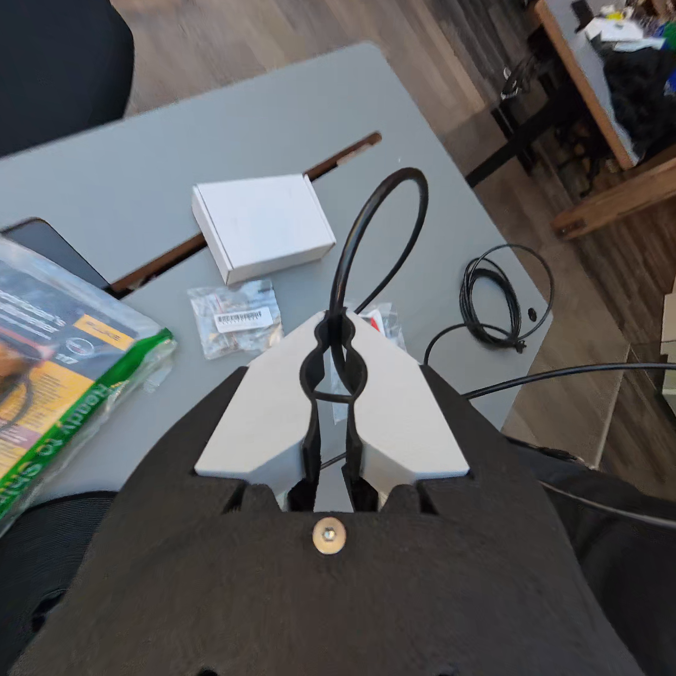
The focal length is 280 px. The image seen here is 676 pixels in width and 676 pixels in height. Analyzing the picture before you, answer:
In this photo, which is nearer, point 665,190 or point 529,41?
point 529,41

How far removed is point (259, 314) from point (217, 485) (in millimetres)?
339

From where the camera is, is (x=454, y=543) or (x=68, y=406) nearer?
(x=454, y=543)

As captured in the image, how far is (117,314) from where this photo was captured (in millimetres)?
305

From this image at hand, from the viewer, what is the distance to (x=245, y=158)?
0.420m

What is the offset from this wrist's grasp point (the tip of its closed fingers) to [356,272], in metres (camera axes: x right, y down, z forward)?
(0.031, -0.096, 0.325)

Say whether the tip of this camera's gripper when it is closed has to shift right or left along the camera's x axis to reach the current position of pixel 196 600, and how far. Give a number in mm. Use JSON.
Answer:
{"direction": "left", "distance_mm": 21}

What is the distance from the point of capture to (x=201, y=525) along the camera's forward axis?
0.170 ft

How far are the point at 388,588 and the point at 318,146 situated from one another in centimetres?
57.4

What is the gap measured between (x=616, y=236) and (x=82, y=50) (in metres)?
4.242

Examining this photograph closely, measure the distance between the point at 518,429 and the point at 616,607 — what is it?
169.9 cm

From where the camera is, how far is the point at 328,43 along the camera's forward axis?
1.563m

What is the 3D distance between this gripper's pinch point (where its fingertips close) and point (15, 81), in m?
0.803

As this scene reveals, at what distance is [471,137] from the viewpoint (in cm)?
205.4

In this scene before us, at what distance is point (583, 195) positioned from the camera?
9.016 ft

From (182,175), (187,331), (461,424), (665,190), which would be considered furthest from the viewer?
(665,190)

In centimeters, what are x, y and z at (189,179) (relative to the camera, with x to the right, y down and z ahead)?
(-19.8, -21.2, 37.9)

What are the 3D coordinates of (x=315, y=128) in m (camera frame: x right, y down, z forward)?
(-0.039, -0.361, 0.488)

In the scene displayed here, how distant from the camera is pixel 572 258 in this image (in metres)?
2.457

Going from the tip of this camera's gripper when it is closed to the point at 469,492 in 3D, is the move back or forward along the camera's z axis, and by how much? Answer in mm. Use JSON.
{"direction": "back", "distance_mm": 93}

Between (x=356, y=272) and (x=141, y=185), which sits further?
(x=356, y=272)

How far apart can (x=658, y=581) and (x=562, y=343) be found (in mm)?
2331

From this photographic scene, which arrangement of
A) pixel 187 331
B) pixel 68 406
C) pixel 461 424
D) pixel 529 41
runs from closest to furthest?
pixel 461 424
pixel 68 406
pixel 187 331
pixel 529 41

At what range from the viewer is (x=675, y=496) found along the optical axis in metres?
2.556

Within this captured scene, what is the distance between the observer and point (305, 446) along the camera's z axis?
0.070 meters

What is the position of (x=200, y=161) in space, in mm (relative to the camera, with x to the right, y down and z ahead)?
(-188, -242, 389)
